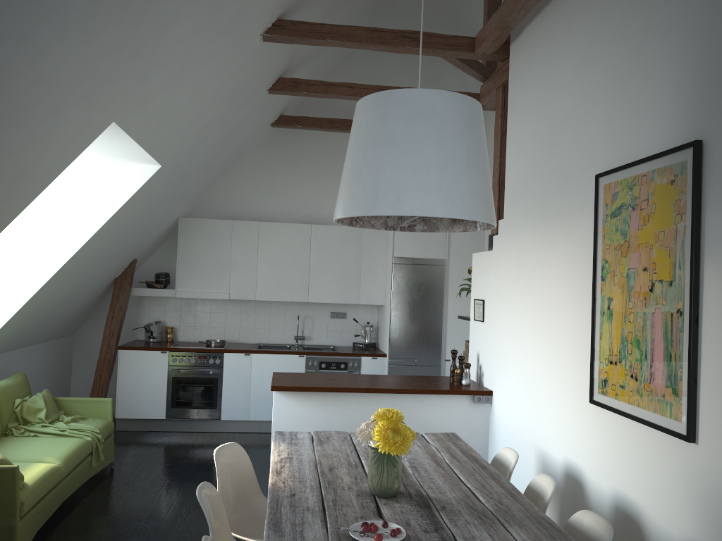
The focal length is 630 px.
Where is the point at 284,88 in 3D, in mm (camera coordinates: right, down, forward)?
(-725, -1728, 5930)

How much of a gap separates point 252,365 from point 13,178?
13.1ft

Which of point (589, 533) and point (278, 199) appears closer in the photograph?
point (589, 533)

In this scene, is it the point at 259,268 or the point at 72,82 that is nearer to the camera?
the point at 72,82

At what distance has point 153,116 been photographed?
413 centimetres

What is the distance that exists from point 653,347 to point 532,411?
4.75 feet

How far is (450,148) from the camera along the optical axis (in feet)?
7.91

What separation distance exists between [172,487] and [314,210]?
12.5 ft

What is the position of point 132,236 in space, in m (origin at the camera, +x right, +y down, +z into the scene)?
(-2.21, -0.33, 6.05)

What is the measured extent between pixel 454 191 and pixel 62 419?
4.22 m

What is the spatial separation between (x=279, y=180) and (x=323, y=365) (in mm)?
2360

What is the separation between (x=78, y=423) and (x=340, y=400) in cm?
218

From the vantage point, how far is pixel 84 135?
3516 mm

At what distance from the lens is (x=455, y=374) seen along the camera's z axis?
5019 millimetres

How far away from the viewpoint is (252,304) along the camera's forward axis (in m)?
7.61

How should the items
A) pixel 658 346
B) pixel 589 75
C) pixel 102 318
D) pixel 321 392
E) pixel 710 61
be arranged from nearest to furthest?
pixel 710 61 → pixel 658 346 → pixel 589 75 → pixel 321 392 → pixel 102 318

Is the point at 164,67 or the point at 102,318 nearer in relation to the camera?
the point at 164,67

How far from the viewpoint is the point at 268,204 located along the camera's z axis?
7.65m

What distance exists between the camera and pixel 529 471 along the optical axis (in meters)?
4.01

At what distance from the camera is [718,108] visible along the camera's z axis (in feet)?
7.81

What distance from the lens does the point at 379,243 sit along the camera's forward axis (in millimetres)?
7342

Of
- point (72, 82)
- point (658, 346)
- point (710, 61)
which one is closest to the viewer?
point (710, 61)

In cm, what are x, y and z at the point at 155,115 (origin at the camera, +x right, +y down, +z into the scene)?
(-136, -103, 414)
